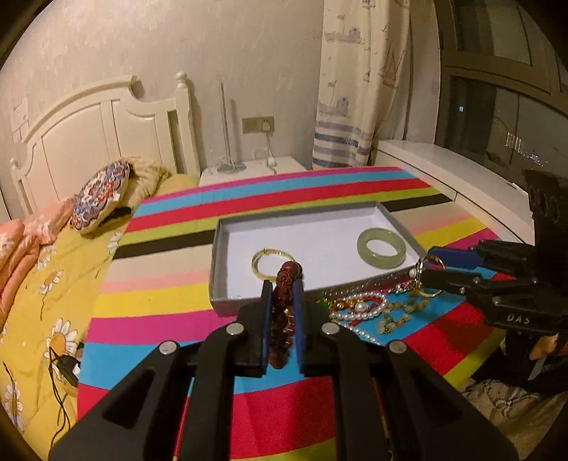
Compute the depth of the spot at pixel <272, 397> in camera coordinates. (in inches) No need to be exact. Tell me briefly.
It's about 6 inches away.
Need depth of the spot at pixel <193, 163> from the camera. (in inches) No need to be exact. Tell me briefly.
That's 42 inches.
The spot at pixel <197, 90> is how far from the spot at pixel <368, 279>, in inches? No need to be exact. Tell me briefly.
I get 46 inches.
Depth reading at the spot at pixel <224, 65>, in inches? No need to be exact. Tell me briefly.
The spot at pixel <224, 65> sits about 34 inches away.
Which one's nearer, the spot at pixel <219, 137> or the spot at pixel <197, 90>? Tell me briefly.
It's the spot at pixel <197, 90>.
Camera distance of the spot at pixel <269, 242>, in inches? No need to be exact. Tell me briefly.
Roughly 14 inches from the viewpoint.
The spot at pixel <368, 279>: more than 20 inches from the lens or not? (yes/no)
No
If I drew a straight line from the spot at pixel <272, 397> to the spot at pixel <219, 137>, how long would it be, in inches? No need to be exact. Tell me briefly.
About 47 inches.
